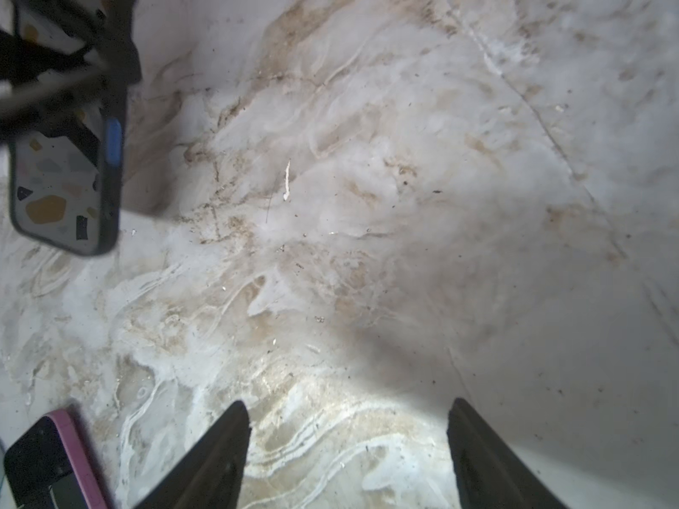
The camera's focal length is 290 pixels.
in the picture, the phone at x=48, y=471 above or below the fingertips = below
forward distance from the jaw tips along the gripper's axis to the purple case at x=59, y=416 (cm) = 6.0
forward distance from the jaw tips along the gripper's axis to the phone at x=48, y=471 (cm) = 4.5
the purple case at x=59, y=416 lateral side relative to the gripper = left
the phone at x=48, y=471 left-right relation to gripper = left
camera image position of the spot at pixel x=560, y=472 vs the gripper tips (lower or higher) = lower
